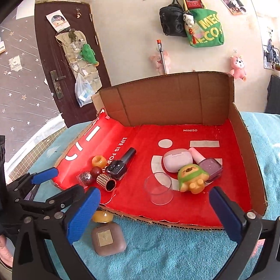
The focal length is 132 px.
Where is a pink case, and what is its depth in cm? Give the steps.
Position in the image: (176, 160)
Edge pixels: (164, 167), (189, 152)
Size in the image = sqrt((189 - 164)^2 + (167 - 152)^2) = 29 px
Actual size ≈ 5.2 cm
Depth = focal length * actual size / size in the image = 132 * 5.2 / 29 = 23.7 cm
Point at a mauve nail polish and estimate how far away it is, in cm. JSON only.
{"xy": [209, 166], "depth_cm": 19.8}
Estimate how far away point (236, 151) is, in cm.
20.8
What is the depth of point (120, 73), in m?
1.308
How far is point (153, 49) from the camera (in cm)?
104.1
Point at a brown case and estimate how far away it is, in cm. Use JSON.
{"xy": [108, 238], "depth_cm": 14.3}
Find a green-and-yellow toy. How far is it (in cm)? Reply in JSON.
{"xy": [191, 177], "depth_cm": 17.3}
